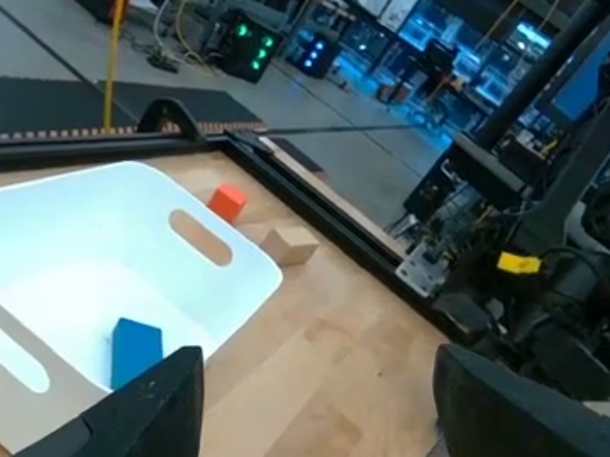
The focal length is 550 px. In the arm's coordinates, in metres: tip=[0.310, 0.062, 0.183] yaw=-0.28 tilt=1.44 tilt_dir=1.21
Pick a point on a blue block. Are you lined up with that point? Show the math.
Blue block: pixel (134, 347)
Going straight down, the gripper lands: below the picture
Error right in the picture ≈ -0.008 m
Error up in the picture ≈ 0.192 m
Picture right, in the arm's axes = (cos(yaw), sin(yaw)) = (cos(-0.28), sin(-0.28)) = (0.961, -0.276)
Picture up, in the arm's axes = (-sin(yaw), cos(yaw)) = (0.276, 0.961)
Move = error right * picture right + error up * picture up = -0.008 * (0.961, -0.276) + 0.192 * (0.276, 0.961) = (0.045, 0.187) m
Target = tip + move = (0.310, 0.062) + (0.045, 0.187) = (0.355, 0.249) m
Length of the move = sqrt(0.045^2 + 0.187^2) = 0.192 m
Lined up (within 0.02 m)? 0.192 >= 0.02, so no
